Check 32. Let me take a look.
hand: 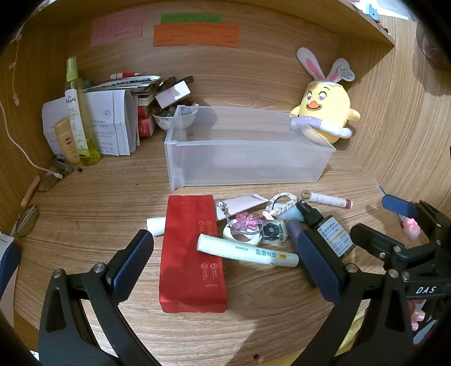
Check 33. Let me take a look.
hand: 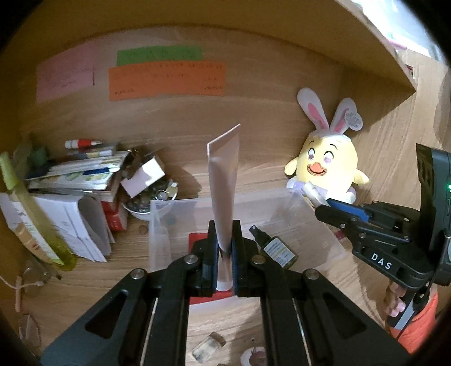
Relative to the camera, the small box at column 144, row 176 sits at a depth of 10.1 in.
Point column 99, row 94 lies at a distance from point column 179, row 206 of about 9.7 in.
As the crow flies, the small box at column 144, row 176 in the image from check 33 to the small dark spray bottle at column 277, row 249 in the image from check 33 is 9.3 in.
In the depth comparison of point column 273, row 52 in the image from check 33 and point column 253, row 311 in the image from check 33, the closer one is point column 253, row 311 in the image from check 33.
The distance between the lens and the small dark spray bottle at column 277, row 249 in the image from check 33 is 9.3 in.
